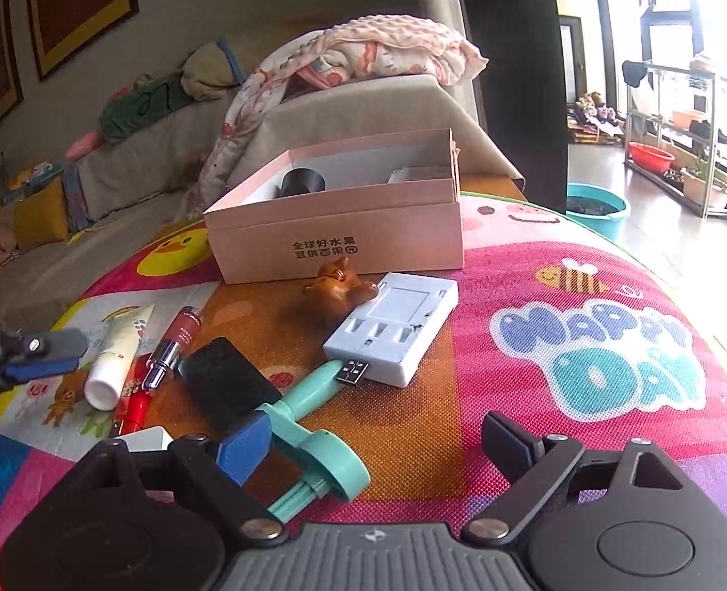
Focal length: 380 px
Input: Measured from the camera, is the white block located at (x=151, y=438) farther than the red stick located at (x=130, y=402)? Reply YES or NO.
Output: NO
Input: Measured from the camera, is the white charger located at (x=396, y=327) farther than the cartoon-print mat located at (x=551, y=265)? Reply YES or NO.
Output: NO
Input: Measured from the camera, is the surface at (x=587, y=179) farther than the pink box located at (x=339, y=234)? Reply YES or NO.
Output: YES
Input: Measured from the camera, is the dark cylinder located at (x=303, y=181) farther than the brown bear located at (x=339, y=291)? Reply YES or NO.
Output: YES
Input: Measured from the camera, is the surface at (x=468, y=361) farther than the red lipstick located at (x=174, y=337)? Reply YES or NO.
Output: NO
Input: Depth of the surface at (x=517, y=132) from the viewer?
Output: Approximately 92.1 cm
